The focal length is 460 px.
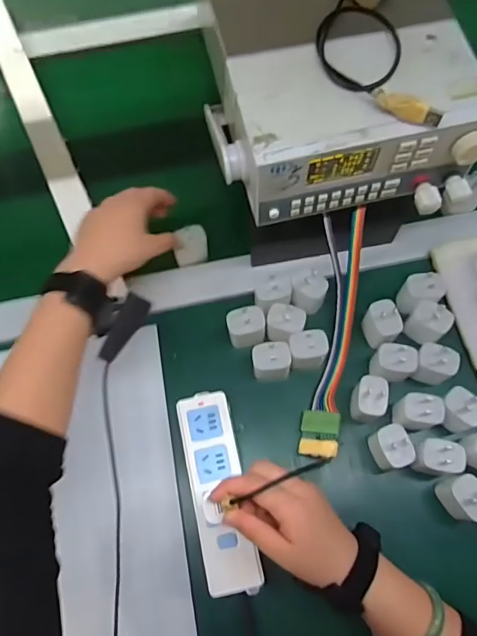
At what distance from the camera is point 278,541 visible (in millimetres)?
370

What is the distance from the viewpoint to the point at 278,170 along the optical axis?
1.294 feet

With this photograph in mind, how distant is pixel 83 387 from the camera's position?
1.569ft

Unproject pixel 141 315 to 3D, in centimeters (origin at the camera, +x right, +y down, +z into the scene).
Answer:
(-9.6, -0.2, 45.7)

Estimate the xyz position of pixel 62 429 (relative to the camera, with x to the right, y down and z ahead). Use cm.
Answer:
(-14.8, 9.4, 38.5)

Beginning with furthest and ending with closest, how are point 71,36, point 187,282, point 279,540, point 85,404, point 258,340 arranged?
point 71,36, point 187,282, point 258,340, point 85,404, point 279,540

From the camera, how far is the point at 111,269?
430mm

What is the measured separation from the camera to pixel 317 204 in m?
0.448

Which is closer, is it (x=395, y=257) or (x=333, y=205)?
(x=333, y=205)

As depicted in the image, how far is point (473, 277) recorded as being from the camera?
1.774 feet

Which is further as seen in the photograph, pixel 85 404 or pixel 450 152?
pixel 85 404

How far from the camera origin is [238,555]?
1.413ft

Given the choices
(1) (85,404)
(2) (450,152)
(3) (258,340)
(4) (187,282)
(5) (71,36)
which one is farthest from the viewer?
(5) (71,36)

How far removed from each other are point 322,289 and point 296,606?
0.333m

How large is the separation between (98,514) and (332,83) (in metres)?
0.462

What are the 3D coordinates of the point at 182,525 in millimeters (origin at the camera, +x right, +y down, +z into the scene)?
(-58, 215, 467)

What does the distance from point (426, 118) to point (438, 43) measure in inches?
3.45

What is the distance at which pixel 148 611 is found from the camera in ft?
1.432

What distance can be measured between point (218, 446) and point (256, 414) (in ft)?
0.212

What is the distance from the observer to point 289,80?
40.6cm

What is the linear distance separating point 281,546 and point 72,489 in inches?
9.01

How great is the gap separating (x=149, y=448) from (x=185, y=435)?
4.5cm

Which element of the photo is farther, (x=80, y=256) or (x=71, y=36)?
(x=71, y=36)
